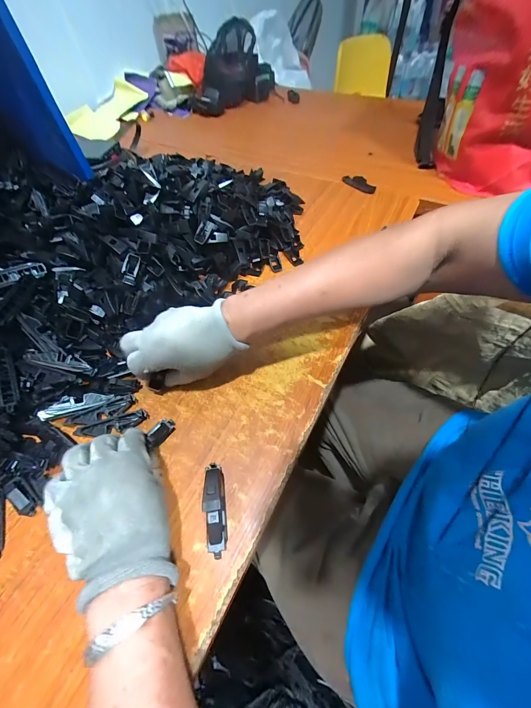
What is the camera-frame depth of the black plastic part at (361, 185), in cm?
59.8
